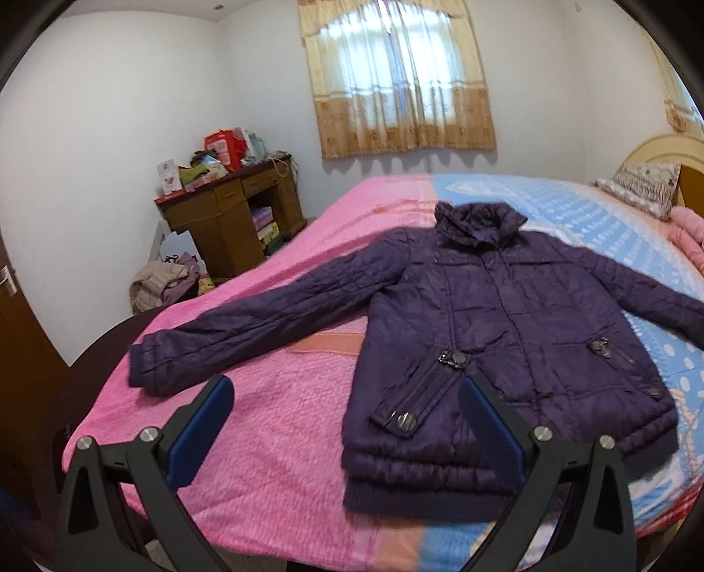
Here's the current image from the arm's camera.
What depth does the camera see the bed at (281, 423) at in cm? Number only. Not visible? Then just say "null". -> 25.3
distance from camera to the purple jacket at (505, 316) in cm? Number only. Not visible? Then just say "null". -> 28.9
